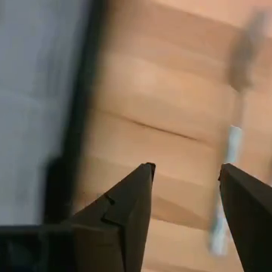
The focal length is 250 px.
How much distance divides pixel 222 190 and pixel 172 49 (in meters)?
0.129

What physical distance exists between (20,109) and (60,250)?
18.9 centimetres

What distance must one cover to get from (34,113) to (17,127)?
18 mm

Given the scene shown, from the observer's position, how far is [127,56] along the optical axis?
0.640 feet

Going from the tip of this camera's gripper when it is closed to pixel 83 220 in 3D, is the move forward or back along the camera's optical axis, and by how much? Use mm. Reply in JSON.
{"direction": "back", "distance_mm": 45}

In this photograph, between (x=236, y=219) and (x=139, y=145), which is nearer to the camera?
(x=236, y=219)

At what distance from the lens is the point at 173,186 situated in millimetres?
218

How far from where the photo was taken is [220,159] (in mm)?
206

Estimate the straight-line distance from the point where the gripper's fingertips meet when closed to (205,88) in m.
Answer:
0.109

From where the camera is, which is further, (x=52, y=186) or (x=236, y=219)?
(x=52, y=186)

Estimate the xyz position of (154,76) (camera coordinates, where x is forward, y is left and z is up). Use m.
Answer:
(0.197, -0.015, 0.048)

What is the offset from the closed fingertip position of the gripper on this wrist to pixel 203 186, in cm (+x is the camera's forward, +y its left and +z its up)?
(10.7, -3.6, -2.7)

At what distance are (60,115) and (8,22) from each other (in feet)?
0.251

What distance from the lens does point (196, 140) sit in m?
0.205

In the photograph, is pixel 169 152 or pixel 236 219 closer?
pixel 236 219

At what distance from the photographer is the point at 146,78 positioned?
0.198 m

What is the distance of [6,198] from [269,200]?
0.721ft

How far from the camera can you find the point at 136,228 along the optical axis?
7.4 cm

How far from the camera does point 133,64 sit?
0.196 metres

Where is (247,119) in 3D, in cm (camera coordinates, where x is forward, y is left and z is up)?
(19.5, -9.3, 1.4)

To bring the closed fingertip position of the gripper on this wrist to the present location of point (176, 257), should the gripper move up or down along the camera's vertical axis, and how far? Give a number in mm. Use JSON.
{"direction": "down", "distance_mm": 100}

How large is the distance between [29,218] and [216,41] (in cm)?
21.8

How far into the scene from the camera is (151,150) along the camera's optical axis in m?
0.212

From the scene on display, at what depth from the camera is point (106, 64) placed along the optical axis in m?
0.198

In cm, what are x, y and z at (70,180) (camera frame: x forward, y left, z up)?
(21.5, 5.4, -3.7)
